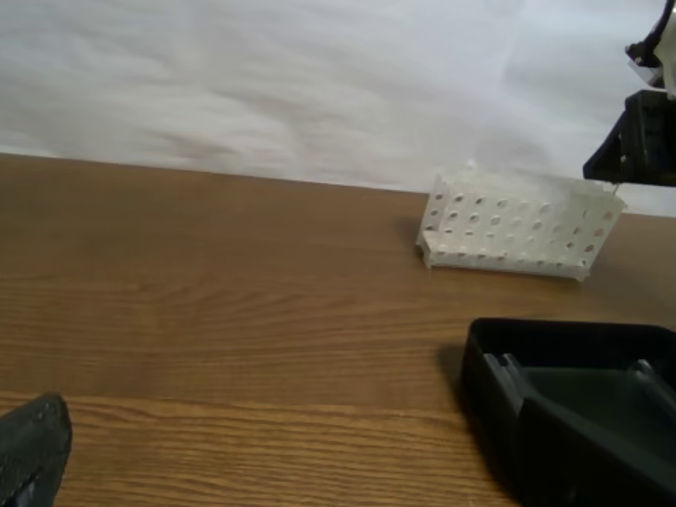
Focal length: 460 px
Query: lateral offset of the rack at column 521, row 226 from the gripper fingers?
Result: That's 22.7 centimetres to the right.
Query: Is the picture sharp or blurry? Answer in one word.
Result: Blurry
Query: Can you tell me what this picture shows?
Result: A wooden surface holds a whitish holder with rows of round holes and a black open container, with a pale backdrop behind and dark gripper-like parts at the edges.
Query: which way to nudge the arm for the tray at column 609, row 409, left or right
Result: Right, that's it.
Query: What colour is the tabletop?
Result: Brown
